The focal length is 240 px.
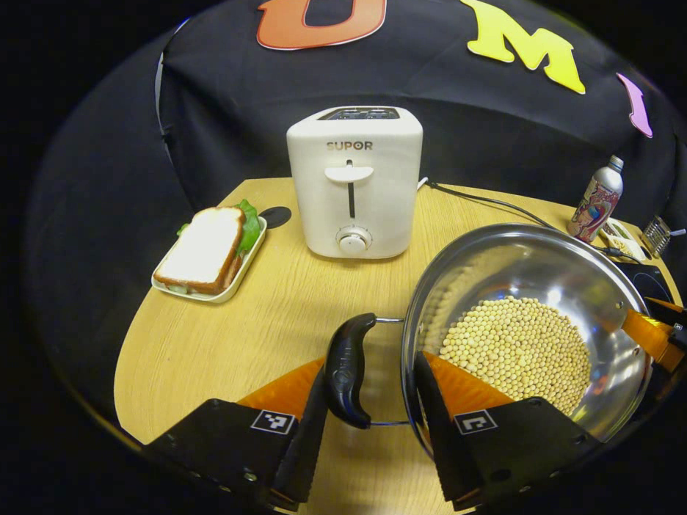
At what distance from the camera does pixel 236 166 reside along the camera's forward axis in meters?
0.483

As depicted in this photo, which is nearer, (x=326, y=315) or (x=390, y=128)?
(x=390, y=128)

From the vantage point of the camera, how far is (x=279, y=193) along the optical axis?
374mm

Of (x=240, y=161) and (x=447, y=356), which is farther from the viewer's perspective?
(x=240, y=161)

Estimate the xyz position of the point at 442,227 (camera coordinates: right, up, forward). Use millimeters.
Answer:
(124, 45, 276)

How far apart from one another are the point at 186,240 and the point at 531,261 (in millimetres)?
365

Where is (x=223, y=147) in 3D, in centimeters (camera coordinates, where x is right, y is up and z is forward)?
(-29.4, 28.6, 44.5)

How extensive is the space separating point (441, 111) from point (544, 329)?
45.2 cm

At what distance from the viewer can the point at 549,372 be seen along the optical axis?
0.388 ft

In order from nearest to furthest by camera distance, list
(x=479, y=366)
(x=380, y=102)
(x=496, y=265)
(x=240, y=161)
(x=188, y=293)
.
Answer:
(x=479, y=366), (x=496, y=265), (x=188, y=293), (x=380, y=102), (x=240, y=161)

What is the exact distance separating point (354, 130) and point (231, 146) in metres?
0.439

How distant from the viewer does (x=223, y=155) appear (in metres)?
0.458

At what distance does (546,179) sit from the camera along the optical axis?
1.249ft

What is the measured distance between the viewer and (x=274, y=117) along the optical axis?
39.4 cm

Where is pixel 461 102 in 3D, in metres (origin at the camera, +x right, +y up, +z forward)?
(0.211, 0.349, 0.319)

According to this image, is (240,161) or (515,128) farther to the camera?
(240,161)

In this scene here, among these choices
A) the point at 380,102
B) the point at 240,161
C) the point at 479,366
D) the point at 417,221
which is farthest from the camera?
the point at 240,161

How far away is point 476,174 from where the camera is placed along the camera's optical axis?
1.400 feet

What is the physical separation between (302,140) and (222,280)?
157 mm

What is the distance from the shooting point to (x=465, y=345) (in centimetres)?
15.5

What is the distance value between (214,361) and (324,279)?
141mm

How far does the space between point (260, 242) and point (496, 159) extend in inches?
19.46

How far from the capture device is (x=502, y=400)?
0.065 metres
